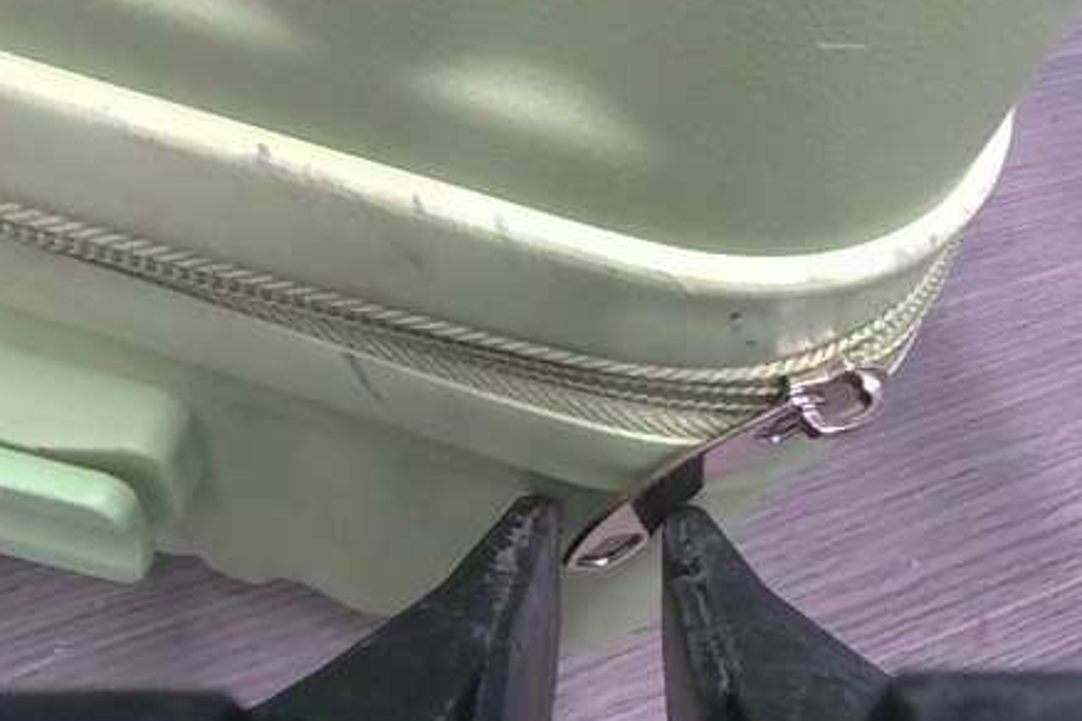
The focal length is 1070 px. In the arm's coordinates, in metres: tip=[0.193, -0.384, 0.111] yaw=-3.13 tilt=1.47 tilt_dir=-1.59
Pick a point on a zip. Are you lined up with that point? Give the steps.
Zip: pixel (638, 398)
Where the gripper would land if it went straight down: (608, 534)
Gap right in the picture ≈ -0.003 m
Gap up in the picture ≈ 0.004 m
Picture right, in the arm's axes = (cos(yaw), sin(yaw)) = (cos(-3.13), sin(-3.13)) = (-1.000, -0.012)
Picture up, in the arm's axes = (-sin(yaw), cos(yaw)) = (0.012, -1.000)
Move = gap right × picture right + gap up × picture up = -0.003 × (-1.000, -0.012) + 0.004 × (0.012, -1.000) = (0.003, -0.004) m
Goal = tip + move = (0.193, -0.384) + (0.003, -0.004) = (0.196, -0.388) m
Distance to move = √(0.003² + (-0.004)²) = 0.005 m
Lined up (within 0.02 m)? 0.005 < 0.02, so yes
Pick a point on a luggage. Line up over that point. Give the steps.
Luggage: pixel (245, 183)
Where the gripper would land if it went straight down: (608, 534)
Gap right in the picture ≈ -0.050 m
Gap up in the picture ≈ 0.013 m
Picture right, in the arm's axes = (cos(yaw), sin(yaw)) = (cos(-3.13), sin(-3.13)) = (-1.000, -0.012)
Picture up, in the arm's axes = (-sin(yaw), cos(yaw)) = (0.012, -1.000)
Move = gap right × picture right + gap up × picture up = -0.050 × (-1.000, -0.012) + 0.013 × (0.012, -1.000) = (0.050, -0.012) m
Goal = tip + move = (0.193, -0.384) + (0.050, -0.012) = (0.243, -0.396) m
Distance to move = √(0.050² + (-0.012)²) = 0.051 m
Lined up already (within 0.02 m)? 0.051 ≥ 0.02, so no
